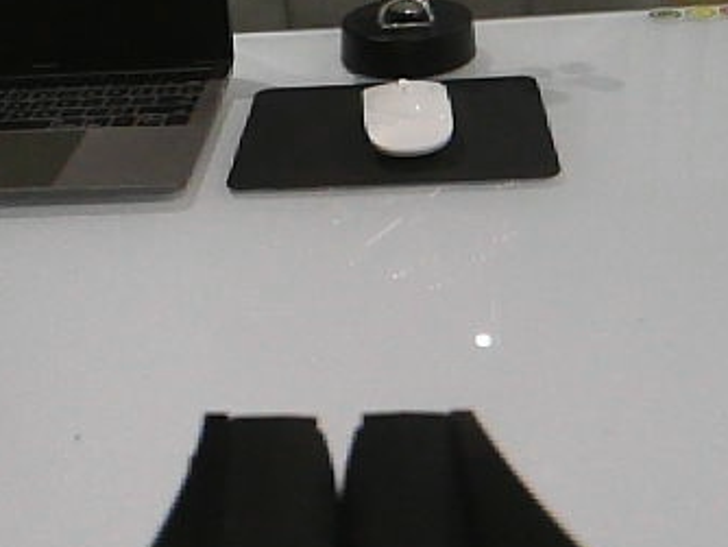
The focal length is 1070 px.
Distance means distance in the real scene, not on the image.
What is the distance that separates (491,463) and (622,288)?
46.1cm

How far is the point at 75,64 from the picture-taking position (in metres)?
0.843

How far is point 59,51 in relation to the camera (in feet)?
2.753

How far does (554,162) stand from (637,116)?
3.57 inches

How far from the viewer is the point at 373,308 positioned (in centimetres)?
54.9

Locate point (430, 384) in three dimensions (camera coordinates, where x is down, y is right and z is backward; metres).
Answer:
(0.050, 0.030, -0.495)

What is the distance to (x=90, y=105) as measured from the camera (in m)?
0.777

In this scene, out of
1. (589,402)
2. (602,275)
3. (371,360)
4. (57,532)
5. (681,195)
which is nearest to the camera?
(57,532)

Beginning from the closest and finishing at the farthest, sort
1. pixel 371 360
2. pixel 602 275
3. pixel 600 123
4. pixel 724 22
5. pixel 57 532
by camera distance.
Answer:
pixel 57 532
pixel 371 360
pixel 602 275
pixel 600 123
pixel 724 22

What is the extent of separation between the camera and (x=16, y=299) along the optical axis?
1.890 feet

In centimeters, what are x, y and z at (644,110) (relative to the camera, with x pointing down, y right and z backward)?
(-11.1, 19.0, -73.3)

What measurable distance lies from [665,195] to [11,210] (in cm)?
39.7

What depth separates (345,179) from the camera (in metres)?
0.669

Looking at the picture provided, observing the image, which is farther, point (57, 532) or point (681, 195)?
point (681, 195)

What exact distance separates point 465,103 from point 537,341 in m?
0.285

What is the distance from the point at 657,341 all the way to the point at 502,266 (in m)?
0.096

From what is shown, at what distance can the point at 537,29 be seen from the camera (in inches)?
34.53

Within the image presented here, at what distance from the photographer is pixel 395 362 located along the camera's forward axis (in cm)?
50.9

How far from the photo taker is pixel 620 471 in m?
0.441

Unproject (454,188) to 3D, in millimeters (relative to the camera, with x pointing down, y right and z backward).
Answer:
(-52, 55, -653)

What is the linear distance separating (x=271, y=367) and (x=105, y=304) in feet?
0.365

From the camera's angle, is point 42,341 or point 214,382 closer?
point 214,382

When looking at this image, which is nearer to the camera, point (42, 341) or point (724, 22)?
point (42, 341)
